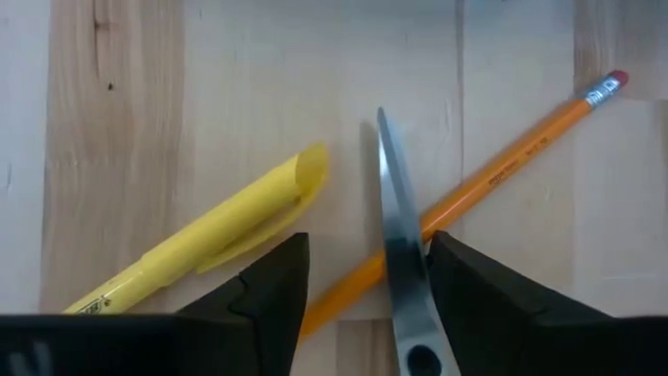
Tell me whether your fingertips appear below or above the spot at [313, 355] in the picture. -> above
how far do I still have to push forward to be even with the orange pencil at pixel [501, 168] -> approx. 16mm
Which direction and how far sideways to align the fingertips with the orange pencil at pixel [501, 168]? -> right by 46mm
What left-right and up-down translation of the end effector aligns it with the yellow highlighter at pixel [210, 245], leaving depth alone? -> left by 48mm and up by 6mm
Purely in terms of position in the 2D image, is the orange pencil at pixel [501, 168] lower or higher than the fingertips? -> higher
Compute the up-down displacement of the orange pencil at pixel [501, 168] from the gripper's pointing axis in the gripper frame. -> up by 22mm
